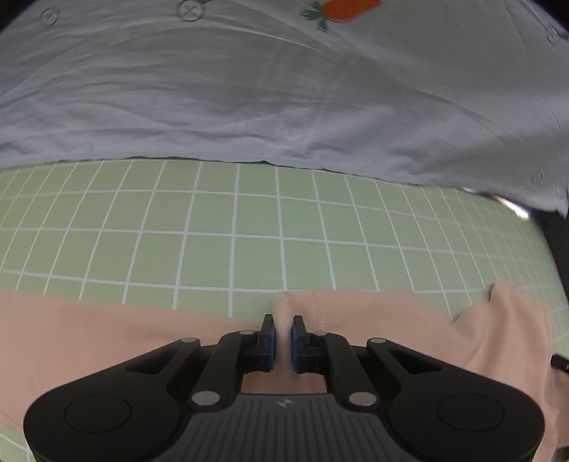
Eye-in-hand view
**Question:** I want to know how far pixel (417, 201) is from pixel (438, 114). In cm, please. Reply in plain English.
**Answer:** Pixel (417, 201) and pixel (438, 114) sit about 11.9 cm from each other.

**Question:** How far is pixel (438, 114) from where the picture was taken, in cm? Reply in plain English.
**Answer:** The depth of pixel (438, 114) is 25.5 cm.

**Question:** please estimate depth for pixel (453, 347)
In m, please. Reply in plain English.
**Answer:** From the lens, pixel (453, 347) is about 0.170 m away.

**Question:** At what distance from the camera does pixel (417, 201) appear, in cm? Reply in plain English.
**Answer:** The camera sees pixel (417, 201) at a depth of 28.8 cm.

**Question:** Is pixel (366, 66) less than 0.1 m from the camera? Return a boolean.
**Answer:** False

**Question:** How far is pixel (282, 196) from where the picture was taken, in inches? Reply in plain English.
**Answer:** The camera sees pixel (282, 196) at a depth of 9.5 in.

